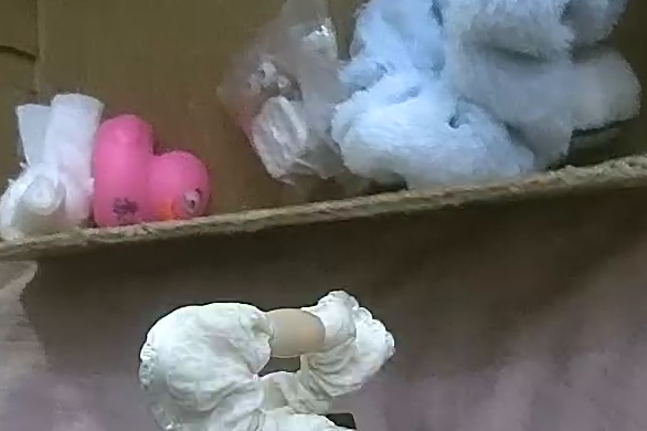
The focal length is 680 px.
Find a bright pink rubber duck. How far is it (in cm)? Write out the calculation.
Location: (137, 182)
Endpoints: (92, 170), (207, 170)
Size in pixels = 207 - 92 = 115 px
True size ≈ 4.1 cm
Depth = focal length × true size / size in pixels = 680 × 4.1 / 115 = 24.2 cm
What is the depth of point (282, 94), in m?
0.207
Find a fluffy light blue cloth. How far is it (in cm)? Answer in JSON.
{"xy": [475, 73], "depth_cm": 14.1}
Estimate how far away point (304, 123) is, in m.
0.199
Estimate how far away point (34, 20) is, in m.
0.297
